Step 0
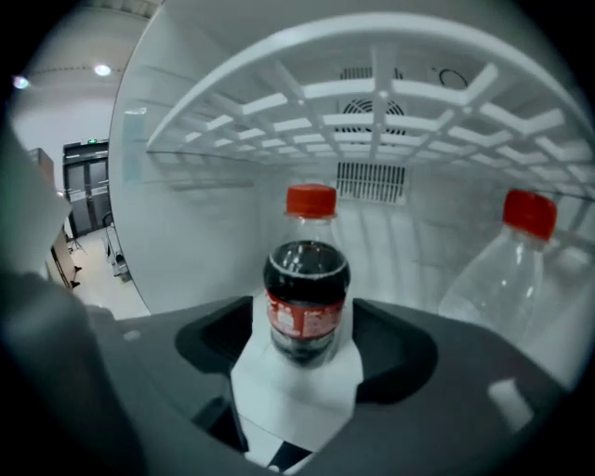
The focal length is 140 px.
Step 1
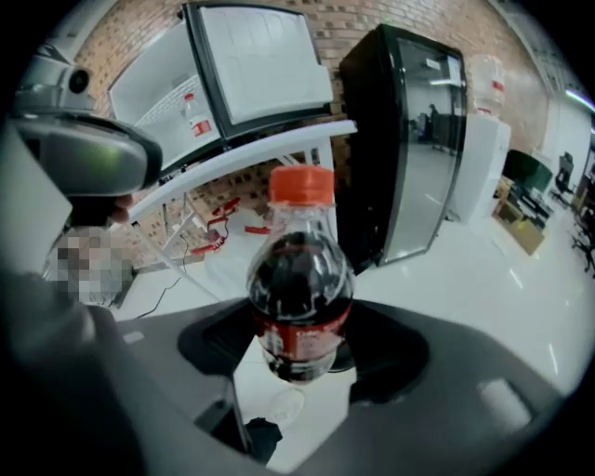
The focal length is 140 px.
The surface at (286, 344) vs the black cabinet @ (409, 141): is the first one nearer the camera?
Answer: Yes
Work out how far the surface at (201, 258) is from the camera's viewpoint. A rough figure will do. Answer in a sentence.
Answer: The distance between the lens and the surface at (201, 258) is 45 in.
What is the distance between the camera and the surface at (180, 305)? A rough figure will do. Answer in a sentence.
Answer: Looking through the camera, the surface at (180, 305) is about 33 in away.
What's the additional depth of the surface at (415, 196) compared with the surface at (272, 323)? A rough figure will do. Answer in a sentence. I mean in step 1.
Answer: With the surface at (272, 323) set to zero depth, the surface at (415, 196) sits at 16 in.
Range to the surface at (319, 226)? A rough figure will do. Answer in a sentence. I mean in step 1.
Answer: Judging by eye, the surface at (319, 226) is 3 in from the camera.
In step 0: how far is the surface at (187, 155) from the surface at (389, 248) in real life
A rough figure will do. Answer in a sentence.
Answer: The distance of the surface at (389, 248) from the surface at (187, 155) is about 10 in.
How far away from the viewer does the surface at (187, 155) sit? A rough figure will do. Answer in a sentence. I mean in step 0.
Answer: The distance from the camera to the surface at (187, 155) comes out to 5 in.
